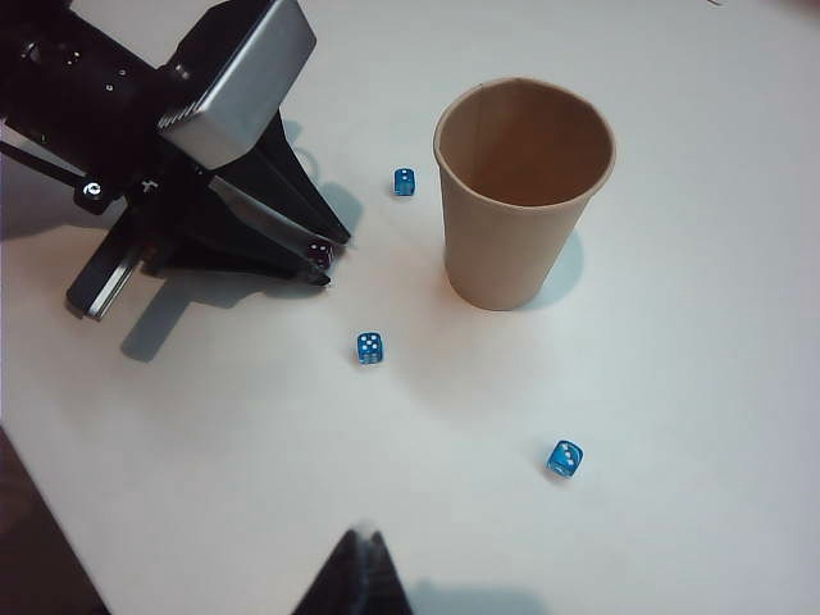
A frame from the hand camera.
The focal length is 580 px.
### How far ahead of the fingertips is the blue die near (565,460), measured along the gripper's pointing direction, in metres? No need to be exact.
Estimated 0.12 metres.

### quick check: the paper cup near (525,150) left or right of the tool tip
That's right.

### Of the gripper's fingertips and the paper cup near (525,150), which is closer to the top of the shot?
The paper cup near (525,150) is closer to the top edge than the gripper's fingertips.

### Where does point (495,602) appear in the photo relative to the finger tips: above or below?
In the photo, point (495,602) is below the finger tips.

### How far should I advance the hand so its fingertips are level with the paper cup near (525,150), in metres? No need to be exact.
Approx. 0.22 metres.

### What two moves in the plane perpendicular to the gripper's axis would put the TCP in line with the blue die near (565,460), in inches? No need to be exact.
The gripper should go 3 inches right and 4 inches down.

